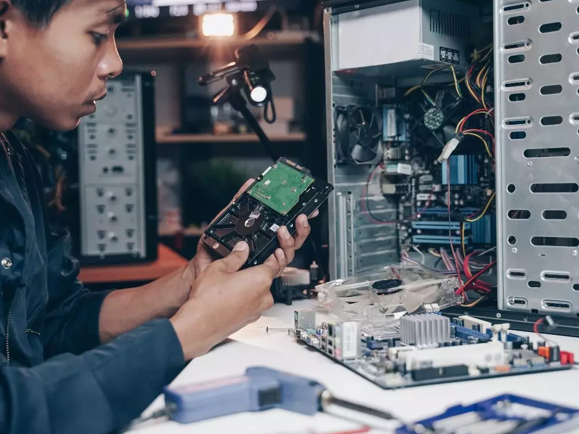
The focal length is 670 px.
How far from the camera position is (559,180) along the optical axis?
1.03 metres

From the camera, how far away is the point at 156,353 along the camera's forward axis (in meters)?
0.78

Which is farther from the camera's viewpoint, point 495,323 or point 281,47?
point 281,47

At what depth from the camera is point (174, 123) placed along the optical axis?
12.1 feet

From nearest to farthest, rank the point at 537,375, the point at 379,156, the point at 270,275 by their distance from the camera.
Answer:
the point at 537,375 → the point at 270,275 → the point at 379,156

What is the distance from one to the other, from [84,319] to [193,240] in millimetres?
2265

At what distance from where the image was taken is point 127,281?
2.04 meters

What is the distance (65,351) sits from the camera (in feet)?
3.81

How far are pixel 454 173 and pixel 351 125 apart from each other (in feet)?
0.73

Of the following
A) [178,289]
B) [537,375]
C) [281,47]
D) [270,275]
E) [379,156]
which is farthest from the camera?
[281,47]

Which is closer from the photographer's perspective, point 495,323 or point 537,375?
point 537,375

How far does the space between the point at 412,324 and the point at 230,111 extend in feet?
8.94

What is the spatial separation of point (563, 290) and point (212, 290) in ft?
1.78

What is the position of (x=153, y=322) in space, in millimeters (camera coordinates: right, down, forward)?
(-166, 129, 818)

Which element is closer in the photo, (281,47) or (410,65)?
(410,65)

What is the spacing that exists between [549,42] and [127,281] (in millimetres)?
1433

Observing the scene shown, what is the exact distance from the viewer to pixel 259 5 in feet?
11.5

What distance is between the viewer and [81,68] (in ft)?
3.02

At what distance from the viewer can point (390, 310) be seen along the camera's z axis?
1094mm

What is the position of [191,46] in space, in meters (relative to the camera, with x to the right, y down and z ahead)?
(-0.50, -0.87, 3.42)

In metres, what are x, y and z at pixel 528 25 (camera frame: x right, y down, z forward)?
(0.38, -0.30, 1.05)

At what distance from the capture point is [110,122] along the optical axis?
2074 millimetres

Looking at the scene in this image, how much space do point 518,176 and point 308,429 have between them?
62 cm
